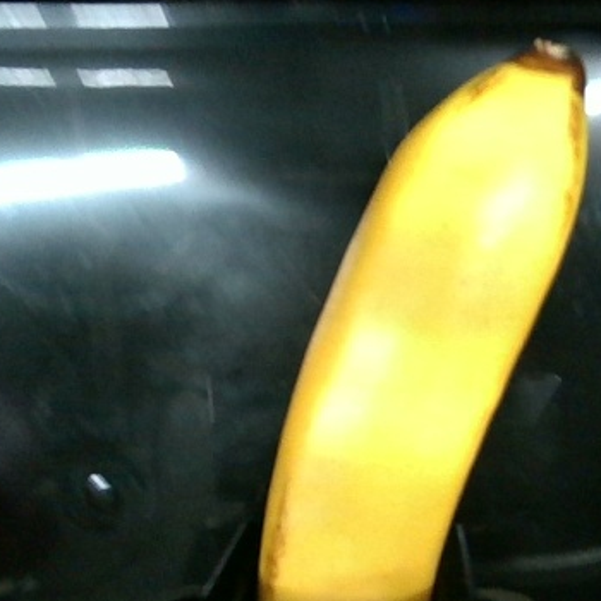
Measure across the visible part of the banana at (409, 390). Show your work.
Physical span ≈ 3.5 cm
Edges: (304, 356), (492, 417)
Apparent span = √((492 - 304)² + (417 - 356)²) = 198 px
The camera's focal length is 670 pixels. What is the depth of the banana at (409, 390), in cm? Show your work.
Depth = focal length × physical span / apparent span = 670 × 3.5 / 198 = 11.8 cm
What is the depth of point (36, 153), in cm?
14.3
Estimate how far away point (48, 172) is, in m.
0.14
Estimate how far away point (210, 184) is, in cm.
14.3
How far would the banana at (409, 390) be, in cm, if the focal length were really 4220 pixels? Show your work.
Depth = focal length × physical span / apparent span = 4220 × 3.5 / 198 = 74.6 cm
